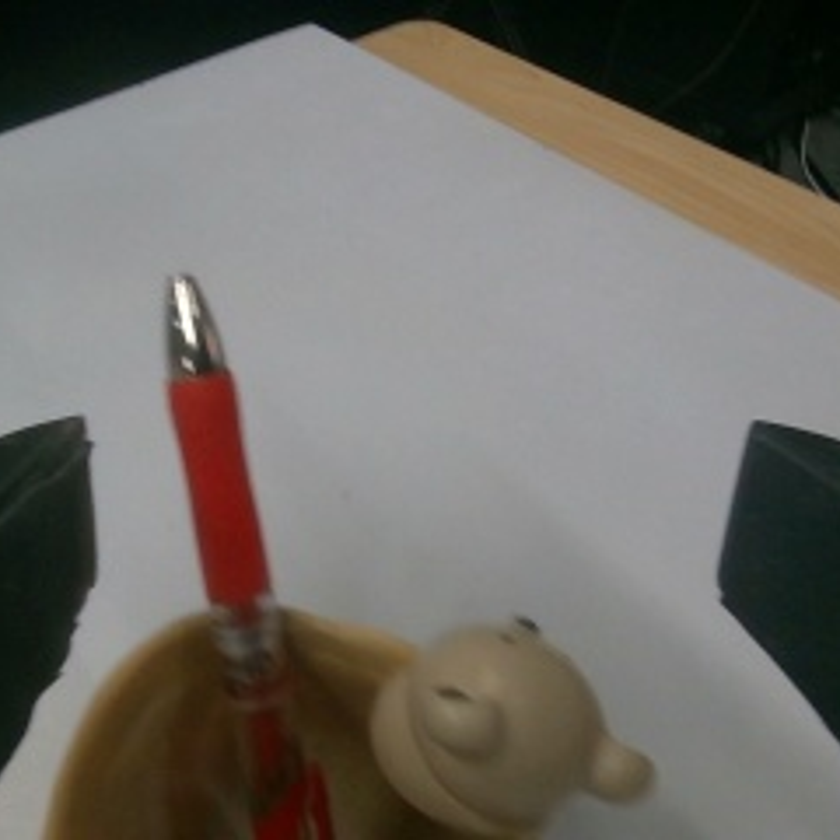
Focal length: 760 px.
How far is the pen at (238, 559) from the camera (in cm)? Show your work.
Physical size ≈ 1.1 cm
Edges: (199, 567), (265, 554)
Apparent size = √((265 − 199)² + (567 − 554)²) = 67 px
Distance = focal length × physical size / apparent size = 760 × 1.1 / 67 = 12.5 cm
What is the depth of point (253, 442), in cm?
26.5
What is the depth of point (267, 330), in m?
0.302
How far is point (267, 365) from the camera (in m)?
0.290
